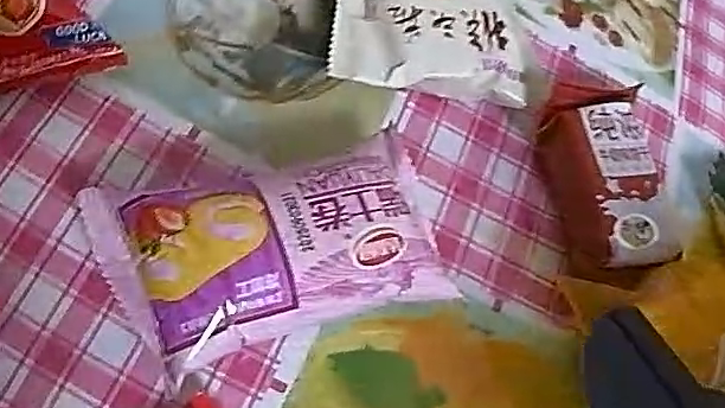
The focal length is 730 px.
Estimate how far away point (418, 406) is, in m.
0.217
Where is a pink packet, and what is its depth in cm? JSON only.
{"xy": [243, 257], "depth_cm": 19.3}
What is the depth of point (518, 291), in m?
0.244
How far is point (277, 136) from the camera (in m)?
0.257
